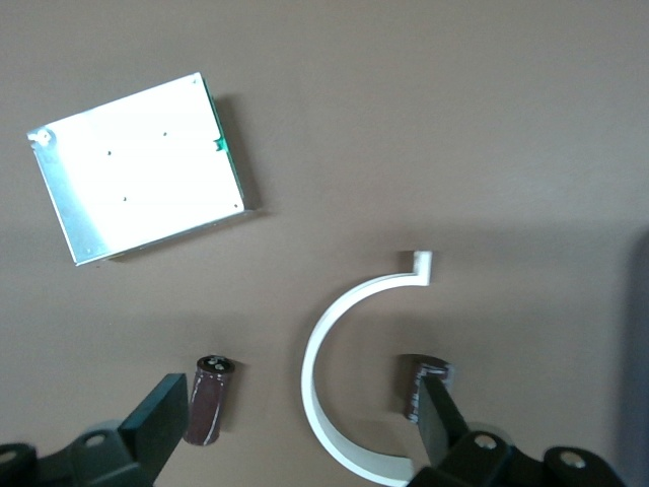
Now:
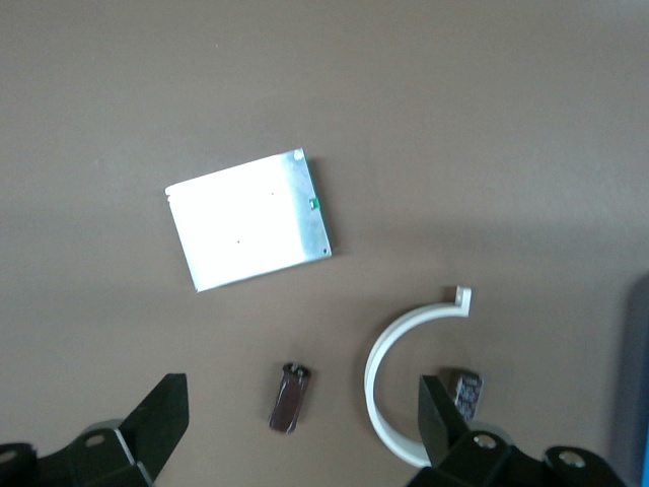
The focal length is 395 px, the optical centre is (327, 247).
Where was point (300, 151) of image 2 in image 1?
[198, 76]
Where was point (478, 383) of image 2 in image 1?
[445, 372]
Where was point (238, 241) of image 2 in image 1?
[125, 198]
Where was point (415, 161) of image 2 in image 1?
[354, 94]
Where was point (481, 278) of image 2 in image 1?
[444, 240]
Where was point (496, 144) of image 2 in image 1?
[455, 69]
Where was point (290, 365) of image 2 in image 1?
[208, 358]
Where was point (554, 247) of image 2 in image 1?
[534, 196]
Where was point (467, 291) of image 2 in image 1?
[427, 255]
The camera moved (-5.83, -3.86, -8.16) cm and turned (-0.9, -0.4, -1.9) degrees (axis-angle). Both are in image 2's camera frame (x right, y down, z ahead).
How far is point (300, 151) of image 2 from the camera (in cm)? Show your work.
Match in image 1: (198, 76)
Lens distortion: small
Corrected for the turn = (198, 76) rotated by (0.9, 0.4, 1.9) degrees = (206, 65)
Disparity in x = 206 - 300 = -94 px
Pixels from centre = 206 - 327 = -121 px
Depth = (focal length · move right - pixels from centre · move ahead) / disparity = (395 · (-5.83) - (-121) · (-8.16)) / (-94) = (-2302.85 - 987.36) / (-94) = -3290.21 / (-94) = 35.0 cm
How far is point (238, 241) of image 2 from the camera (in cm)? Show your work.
Match in image 1: (125, 198)
Lens distortion: small
Corrected for the turn = (125, 198) rotated by (0.9, 0.4, 1.9) degrees = (130, 185)
Disparity in x = 130 - 238 = -108 px
Pixels from centre = 130 - 327 = -197 px
Depth = (focal length · move right - pixels from centre · move ahead) / disparity = (395 · (-5.83) - (-197) · (-8.16)) / (-108) = (-2302.85 - 1607.52) / (-108) = -3910.37 / (-108) = 36.2 cm
